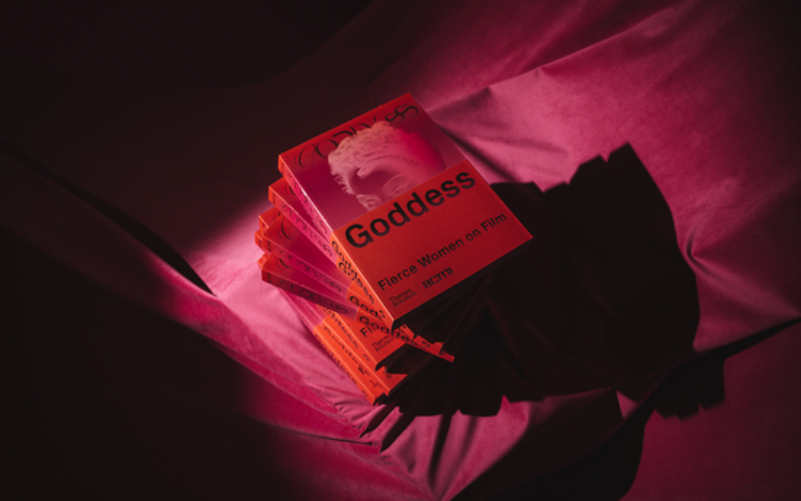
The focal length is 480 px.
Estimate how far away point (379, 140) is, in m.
0.55
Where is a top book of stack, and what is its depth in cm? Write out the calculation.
Position in the image: (401, 208)
Endpoints: (314, 138), (482, 275)
Size in pixels = √((482 - 314)² + (275 - 138)²) = 217 px
Actual size ≈ 23.0 cm
Distance from the camera = focal length × actual size / size in pixels = 480 × 23.0 / 217 = 50.9 cm
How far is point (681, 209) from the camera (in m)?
0.65
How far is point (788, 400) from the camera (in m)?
0.56
